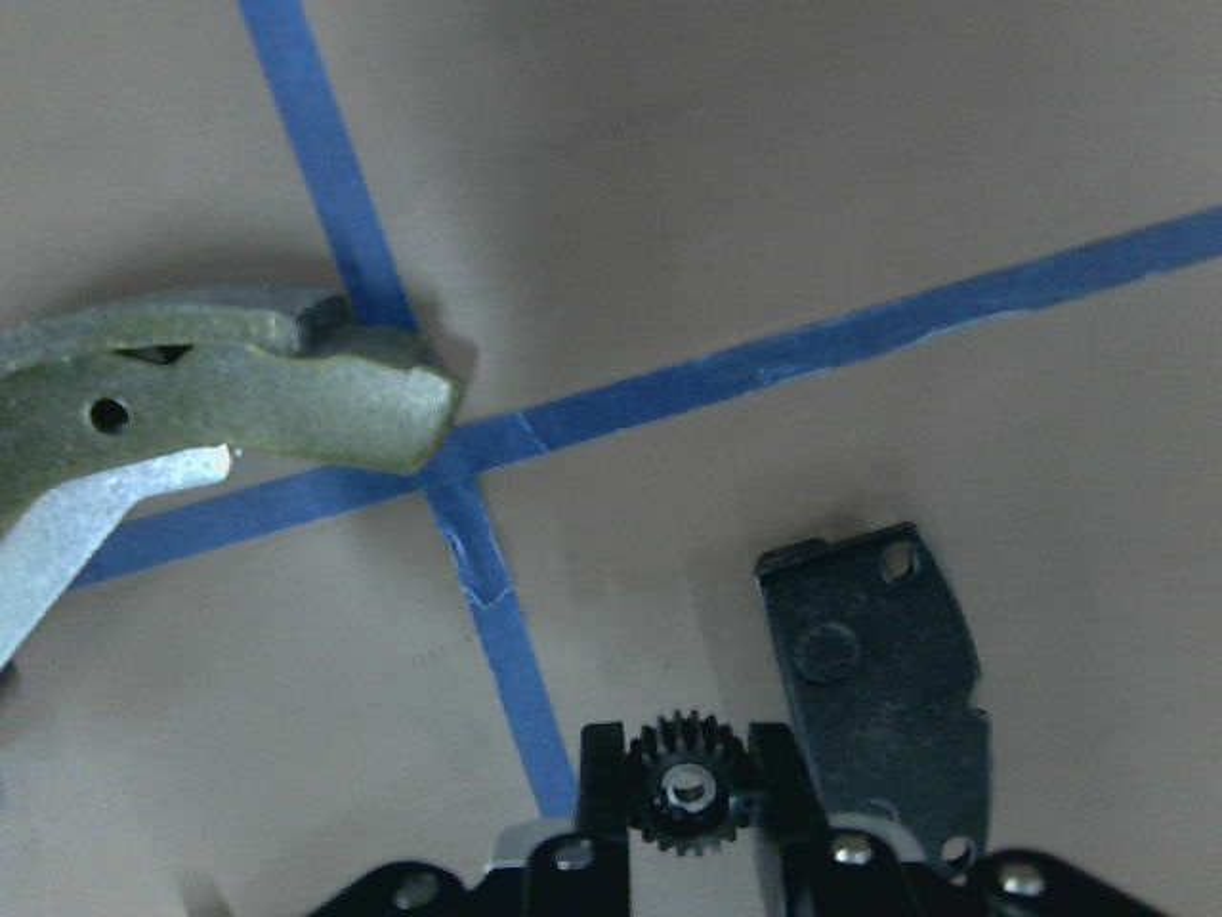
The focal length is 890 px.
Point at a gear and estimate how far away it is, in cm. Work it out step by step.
Pixel: (690, 765)
Opposite edges: (689, 715), (689, 849)
Span in the image = 849 - 715 = 134 px
Real span ≈ 2.1 cm
Depth = focal length * real span / span in the image = 890 * 2.1 / 134 = 13.9 cm
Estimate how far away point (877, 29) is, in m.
0.16
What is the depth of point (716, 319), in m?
0.17
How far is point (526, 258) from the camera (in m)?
0.16
